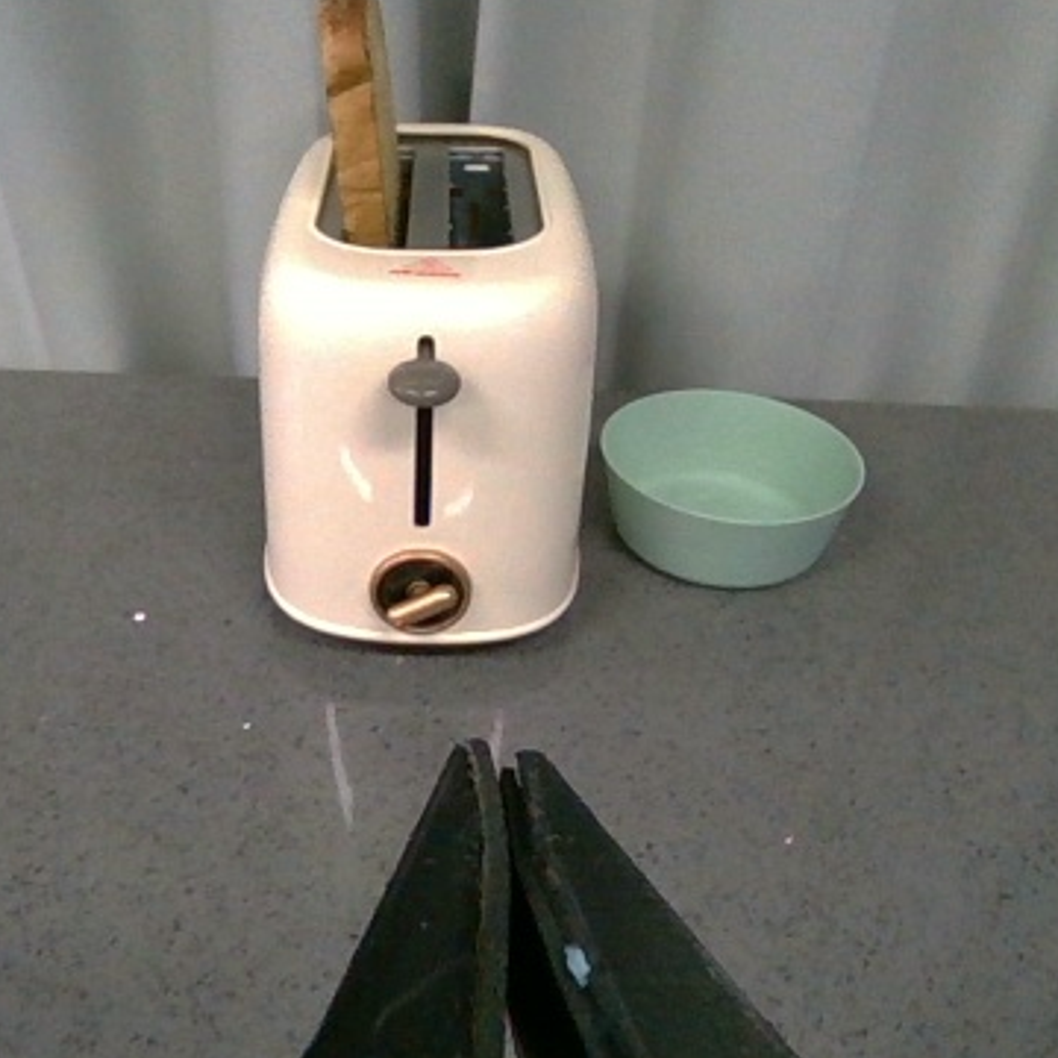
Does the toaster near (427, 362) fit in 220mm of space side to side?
yes
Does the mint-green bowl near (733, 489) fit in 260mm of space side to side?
yes
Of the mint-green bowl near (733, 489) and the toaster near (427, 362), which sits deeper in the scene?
the mint-green bowl
